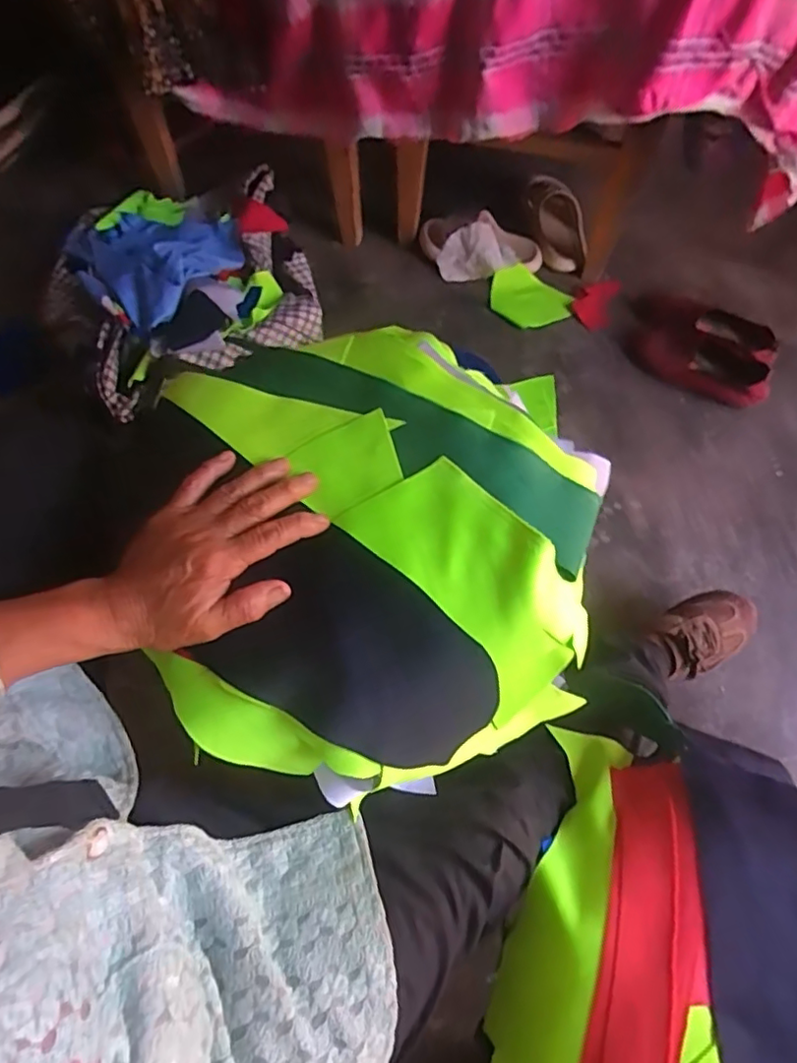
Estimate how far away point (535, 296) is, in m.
1.062
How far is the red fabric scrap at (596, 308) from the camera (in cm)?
108.2
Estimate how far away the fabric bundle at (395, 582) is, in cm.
45.2
